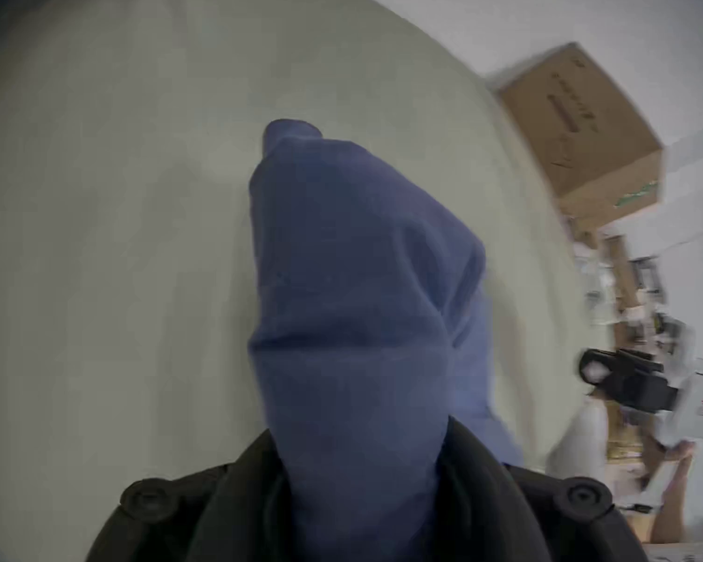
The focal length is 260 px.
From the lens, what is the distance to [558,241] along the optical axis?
0.50 meters

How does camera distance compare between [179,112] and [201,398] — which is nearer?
[201,398]

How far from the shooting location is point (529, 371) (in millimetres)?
262

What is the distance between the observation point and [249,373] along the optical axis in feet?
0.42

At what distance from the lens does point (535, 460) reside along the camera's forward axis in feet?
0.76

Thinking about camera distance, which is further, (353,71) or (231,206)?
(353,71)

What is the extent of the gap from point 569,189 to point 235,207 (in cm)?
102.1

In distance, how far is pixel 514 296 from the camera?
11.26 inches

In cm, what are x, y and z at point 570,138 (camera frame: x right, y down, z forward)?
(78.7, -53.3, 65.1)

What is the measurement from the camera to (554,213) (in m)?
0.58

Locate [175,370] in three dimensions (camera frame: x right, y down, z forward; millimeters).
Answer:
(-90, 45, 111)

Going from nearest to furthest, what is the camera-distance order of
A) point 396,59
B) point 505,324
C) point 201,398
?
1. point 201,398
2. point 505,324
3. point 396,59

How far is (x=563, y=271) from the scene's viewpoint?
17.78 inches

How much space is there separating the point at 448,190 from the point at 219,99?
0.25m

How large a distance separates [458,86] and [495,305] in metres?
0.55

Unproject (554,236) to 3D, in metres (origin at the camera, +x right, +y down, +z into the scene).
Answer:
(0.463, -0.105, 0.486)

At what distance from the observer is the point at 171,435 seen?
3.91 inches

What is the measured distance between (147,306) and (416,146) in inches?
11.62

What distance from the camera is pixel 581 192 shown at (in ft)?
2.11

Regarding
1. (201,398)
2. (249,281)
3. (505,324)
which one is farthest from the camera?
(505,324)

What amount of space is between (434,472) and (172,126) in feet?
0.78

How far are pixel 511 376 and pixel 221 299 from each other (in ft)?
0.92
